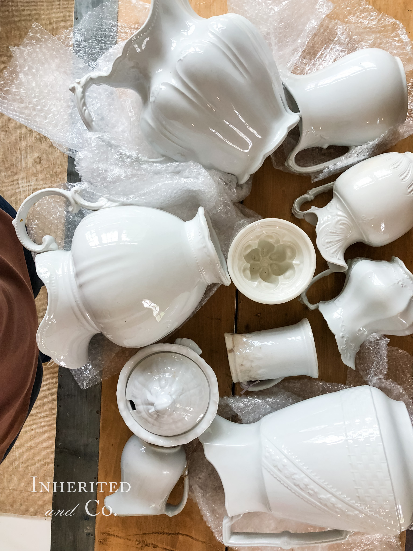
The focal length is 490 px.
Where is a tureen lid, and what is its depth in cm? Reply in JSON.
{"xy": [167, 394], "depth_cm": 61.2}
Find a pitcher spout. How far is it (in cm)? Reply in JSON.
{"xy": [63, 313], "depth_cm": 59.1}
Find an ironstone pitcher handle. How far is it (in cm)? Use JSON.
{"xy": [72, 209], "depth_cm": 61.0}
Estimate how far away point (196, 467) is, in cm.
71.6
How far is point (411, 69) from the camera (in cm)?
68.1
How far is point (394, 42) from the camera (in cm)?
68.5
